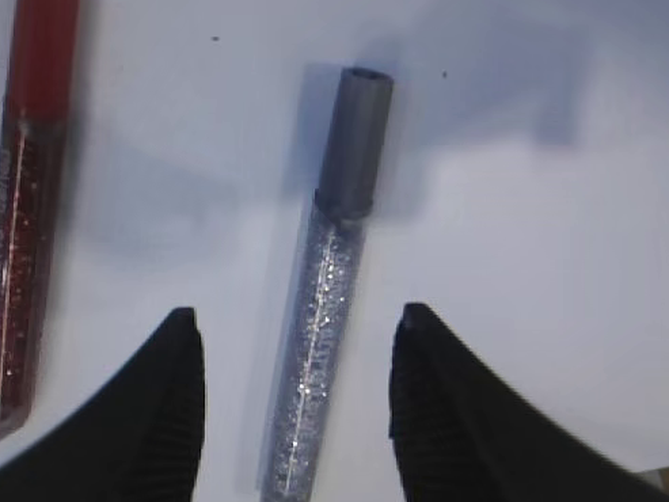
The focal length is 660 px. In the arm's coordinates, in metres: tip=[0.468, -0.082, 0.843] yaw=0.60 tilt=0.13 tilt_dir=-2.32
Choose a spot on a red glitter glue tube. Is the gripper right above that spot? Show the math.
Red glitter glue tube: at (27, 197)
Spot straight below the gripper: (312, 220)
Error right in the picture: about -0.068 m
Error up in the picture: about 0.003 m
Picture right, in the arm's axes = (cos(yaw), sin(yaw)) = (cos(0.60), sin(0.60)) = (0.825, 0.565)
Picture up, in the arm's axes = (-sin(yaw), cos(yaw)) = (-0.565, 0.825)
Move = error right * picture right + error up * picture up = -0.068 * (0.825, 0.565) + 0.003 * (-0.565, 0.825) = (-0.058, -0.036) m
Goal = tip + move = (0.468, -0.082) + (-0.058, -0.036) = (0.410, -0.118) m
Length of the move = sqrt((-0.058)^2 + (-0.036)^2) = 0.068 m
Lined up (within 0.02 m)? 0.068 >= 0.02, so no
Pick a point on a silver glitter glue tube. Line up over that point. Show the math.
Silver glitter glue tube: at (327, 293)
Spot straight below the gripper: (312, 220)
Error right in the picture: about 0.005 m
Error up in the picture: about -0.018 m
Picture right, in the arm's axes = (cos(yaw), sin(yaw)) = (cos(0.60), sin(0.60)) = (0.825, 0.565)
Picture up, in the arm's axes = (-sin(yaw), cos(yaw)) = (-0.565, 0.825)
Move = error right * picture right + error up * picture up = 0.005 * (0.825, 0.565) + (-0.018) * (-0.565, 0.825) = (0.014, -0.012) m
Goal = tip + move = (0.468, -0.082) + (0.014, -0.012) = (0.482, -0.094) m
Length of the move = sqrt(0.014^2 + (-0.012)^2) = 0.018 m
Lined up before moving (within 0.02 m)? 0.018 < 0.02, so yes
